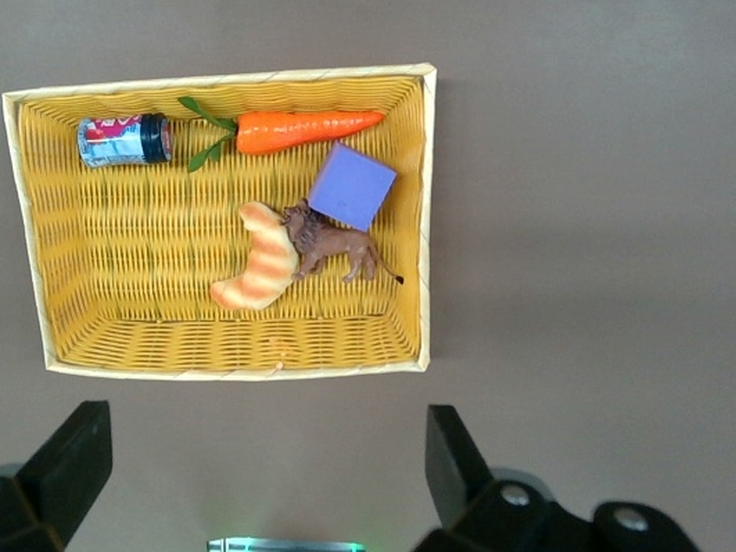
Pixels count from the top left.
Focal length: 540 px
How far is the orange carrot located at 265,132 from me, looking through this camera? The orange carrot located at 265,132 sits about 506 mm away.
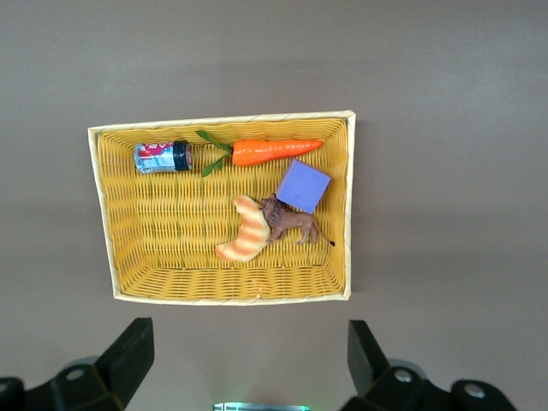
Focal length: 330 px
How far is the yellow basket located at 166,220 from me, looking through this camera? The yellow basket located at 166,220 sits about 568 mm away.
